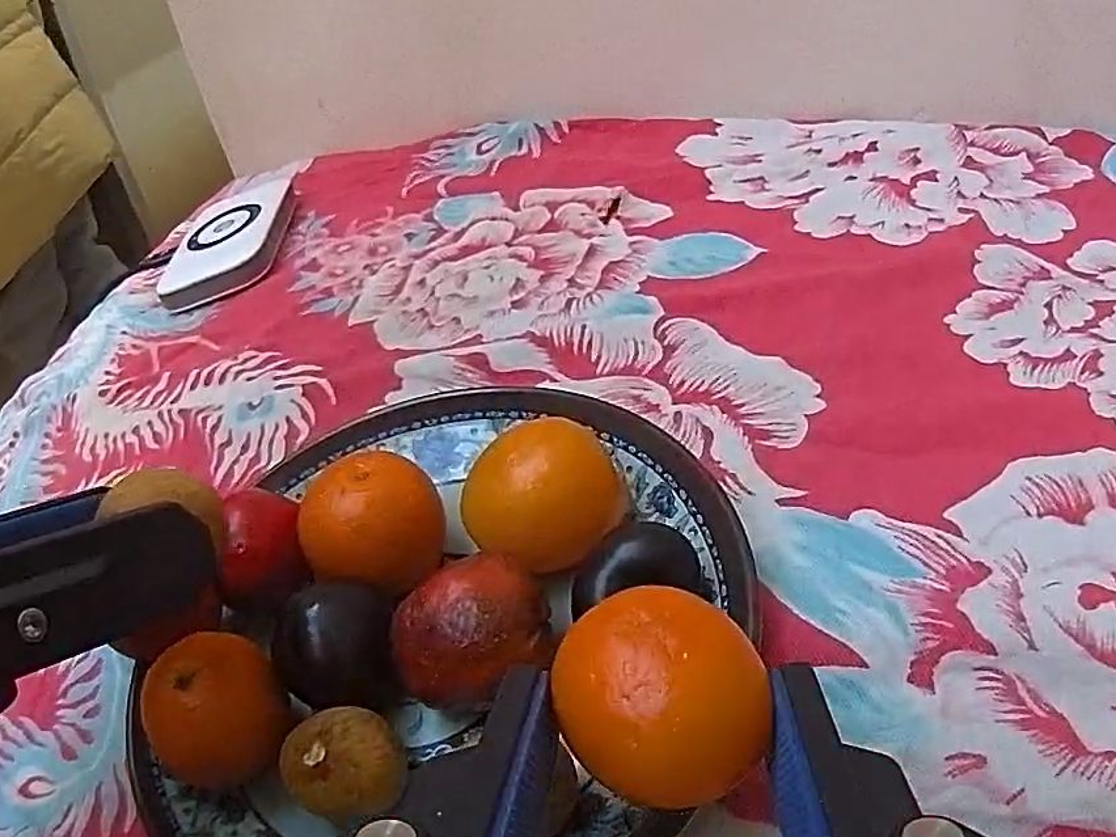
Tell me the width of the orange seen at (660, 693) in the real world.
I'd say 0.029 metres.
